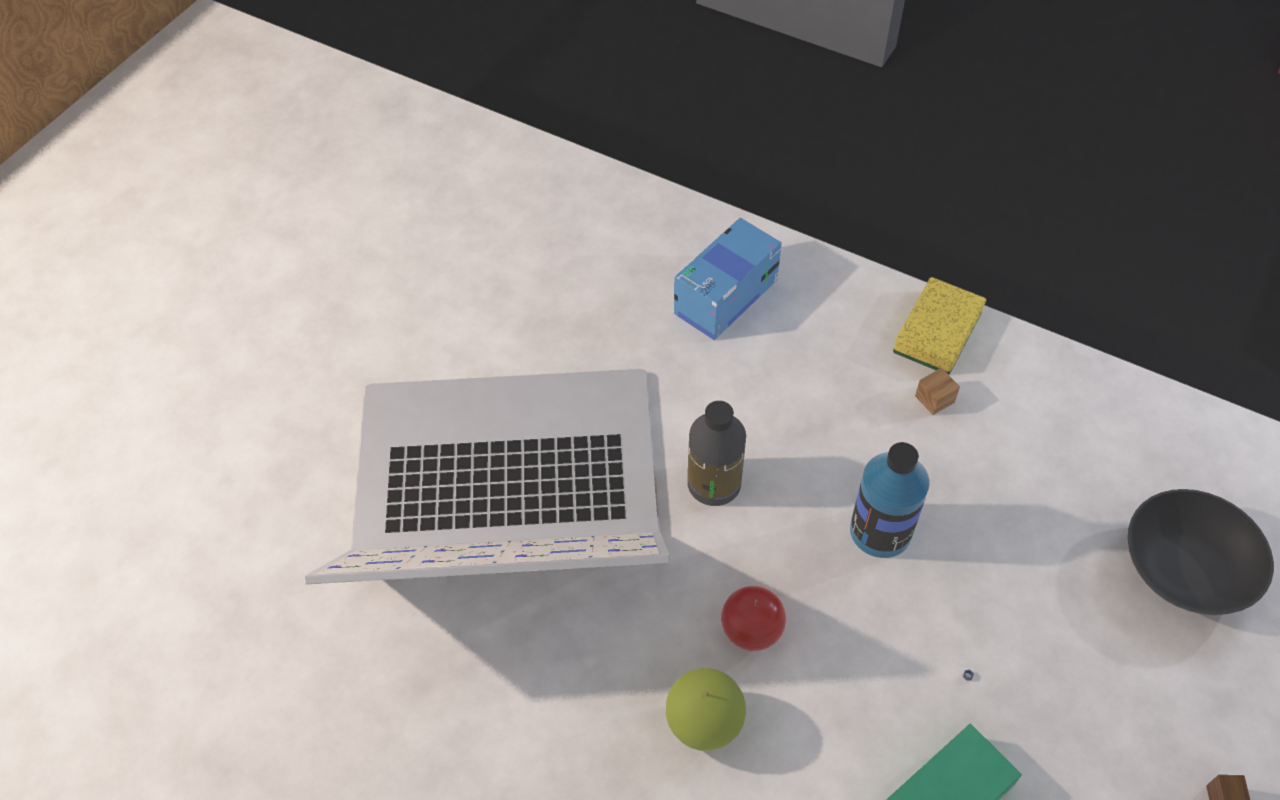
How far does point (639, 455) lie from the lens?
141.7cm

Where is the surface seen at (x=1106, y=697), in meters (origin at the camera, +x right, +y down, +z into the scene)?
(0.470, 0.300, 1.259)

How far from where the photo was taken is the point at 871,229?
2.47m

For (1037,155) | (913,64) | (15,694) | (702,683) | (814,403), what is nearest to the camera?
(702,683)

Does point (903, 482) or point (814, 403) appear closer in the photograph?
point (903, 482)

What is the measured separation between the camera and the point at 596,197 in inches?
65.54

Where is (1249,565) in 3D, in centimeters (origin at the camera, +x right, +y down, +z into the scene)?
(64.5, 17.5, 132.2)

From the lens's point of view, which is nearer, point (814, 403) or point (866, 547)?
point (866, 547)

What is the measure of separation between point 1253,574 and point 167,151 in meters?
1.46

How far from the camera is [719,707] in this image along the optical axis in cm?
118.4

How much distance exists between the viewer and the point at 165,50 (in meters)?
1.85

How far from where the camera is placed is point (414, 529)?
1.36m

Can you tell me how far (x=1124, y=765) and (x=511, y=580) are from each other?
0.64 meters

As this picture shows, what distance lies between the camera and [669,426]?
57.21 inches

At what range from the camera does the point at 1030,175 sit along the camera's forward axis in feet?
8.38

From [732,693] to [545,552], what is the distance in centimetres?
22.5

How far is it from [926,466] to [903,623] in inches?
7.84

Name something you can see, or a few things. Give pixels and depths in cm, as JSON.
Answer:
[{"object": "block", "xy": [937, 391], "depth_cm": 143.7}, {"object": "bowl", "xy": [1200, 552], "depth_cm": 134.7}]
